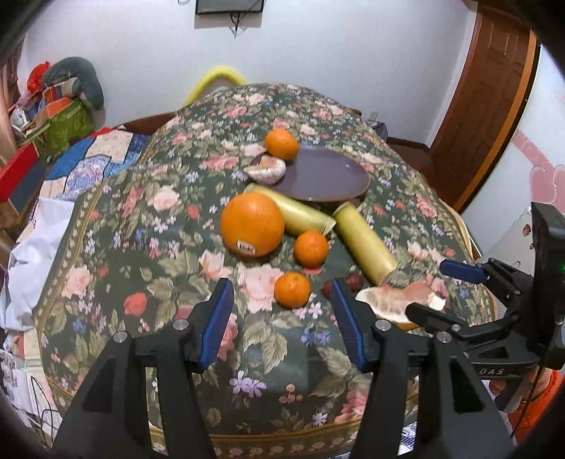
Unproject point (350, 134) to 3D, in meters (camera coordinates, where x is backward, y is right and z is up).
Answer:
(-0.516, 0.178, 0.246)

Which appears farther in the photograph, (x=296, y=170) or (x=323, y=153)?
(x=323, y=153)

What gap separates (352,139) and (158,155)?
475 mm

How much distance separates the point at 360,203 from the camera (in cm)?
31.2

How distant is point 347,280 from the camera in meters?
0.206

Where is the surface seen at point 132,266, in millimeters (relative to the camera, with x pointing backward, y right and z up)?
(-189, -160, -41)

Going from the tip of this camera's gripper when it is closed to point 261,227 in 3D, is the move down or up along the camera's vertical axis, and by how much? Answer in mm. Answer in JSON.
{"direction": "up", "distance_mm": 35}

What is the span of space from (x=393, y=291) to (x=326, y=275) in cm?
7.6

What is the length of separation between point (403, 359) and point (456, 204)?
1.569 meters

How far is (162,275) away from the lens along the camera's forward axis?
182 mm

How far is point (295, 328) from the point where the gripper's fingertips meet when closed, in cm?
7.3

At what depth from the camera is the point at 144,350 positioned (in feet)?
0.191

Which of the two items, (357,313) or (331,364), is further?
(331,364)

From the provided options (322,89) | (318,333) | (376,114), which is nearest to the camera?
(318,333)

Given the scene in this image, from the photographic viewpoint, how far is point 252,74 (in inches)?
46.25

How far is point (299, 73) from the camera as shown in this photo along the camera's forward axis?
1.229m

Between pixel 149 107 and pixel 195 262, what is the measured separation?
151.2 centimetres

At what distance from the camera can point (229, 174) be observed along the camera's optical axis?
1.050 ft

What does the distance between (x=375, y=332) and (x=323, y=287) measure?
13.5 cm

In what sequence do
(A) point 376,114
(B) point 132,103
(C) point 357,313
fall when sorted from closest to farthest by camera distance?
1. (C) point 357,313
2. (B) point 132,103
3. (A) point 376,114

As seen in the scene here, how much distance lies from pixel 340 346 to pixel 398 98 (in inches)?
81.27

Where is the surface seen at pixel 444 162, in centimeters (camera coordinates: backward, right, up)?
(-169.9, 164.5, 66.7)

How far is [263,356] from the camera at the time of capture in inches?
6.08

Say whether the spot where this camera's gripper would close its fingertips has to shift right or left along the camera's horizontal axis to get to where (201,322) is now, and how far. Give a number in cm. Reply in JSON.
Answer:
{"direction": "left", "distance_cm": 3.3}

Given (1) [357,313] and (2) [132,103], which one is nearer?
(1) [357,313]

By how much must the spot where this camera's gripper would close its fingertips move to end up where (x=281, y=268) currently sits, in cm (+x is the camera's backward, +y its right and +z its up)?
(-9.7, -0.2, -0.8)

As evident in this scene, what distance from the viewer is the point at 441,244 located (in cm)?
30.2
